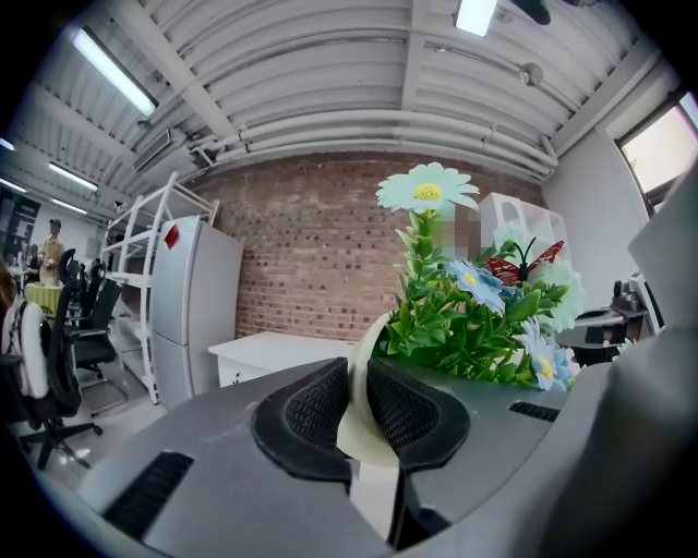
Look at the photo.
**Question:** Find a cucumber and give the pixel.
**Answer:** This photo doesn't show any cucumber.

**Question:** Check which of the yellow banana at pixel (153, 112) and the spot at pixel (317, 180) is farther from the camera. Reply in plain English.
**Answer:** This photo doesn't show any yellow banana.

**Question:** What's the camera's distance to the spot at pixel (344, 201) (m)? No need to be exact. Reply in plain English.
**Answer:** Close to 1.4 m.

